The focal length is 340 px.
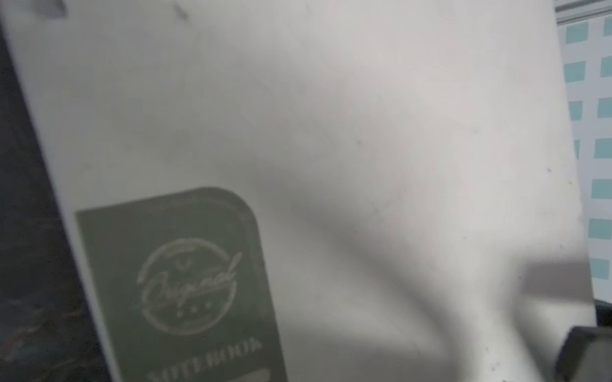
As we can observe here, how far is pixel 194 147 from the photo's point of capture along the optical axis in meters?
0.08

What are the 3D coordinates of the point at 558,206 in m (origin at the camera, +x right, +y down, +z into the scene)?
(0.090, 0.005, 0.116)

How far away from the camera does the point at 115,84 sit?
0.07 meters

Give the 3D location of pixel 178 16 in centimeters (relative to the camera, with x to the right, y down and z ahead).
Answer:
(-2.6, -3.3, 7.5)

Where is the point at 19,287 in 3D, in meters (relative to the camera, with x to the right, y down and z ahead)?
(-0.059, 0.019, 0.073)

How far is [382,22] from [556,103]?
2.87 inches

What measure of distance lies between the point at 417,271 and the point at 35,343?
0.305 feet

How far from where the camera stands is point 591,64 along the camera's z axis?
1.767 feet

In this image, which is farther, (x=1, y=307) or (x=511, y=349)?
(x=511, y=349)

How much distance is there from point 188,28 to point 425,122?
2.50 inches

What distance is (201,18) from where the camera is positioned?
7.6cm

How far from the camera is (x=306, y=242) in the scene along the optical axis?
8.5 cm

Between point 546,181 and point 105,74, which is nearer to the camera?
point 105,74

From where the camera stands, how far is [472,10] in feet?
0.34

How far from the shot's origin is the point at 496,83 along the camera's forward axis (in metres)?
0.11

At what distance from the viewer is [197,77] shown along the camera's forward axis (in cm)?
7.6

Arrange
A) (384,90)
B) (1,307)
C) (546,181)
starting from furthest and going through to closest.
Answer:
(546,181), (384,90), (1,307)

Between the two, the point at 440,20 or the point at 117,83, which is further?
the point at 440,20

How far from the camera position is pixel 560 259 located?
0.12m

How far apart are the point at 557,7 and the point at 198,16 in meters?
0.69

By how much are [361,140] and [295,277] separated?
0.04 meters

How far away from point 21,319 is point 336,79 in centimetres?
8.5

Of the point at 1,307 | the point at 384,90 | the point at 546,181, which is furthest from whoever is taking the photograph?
the point at 546,181
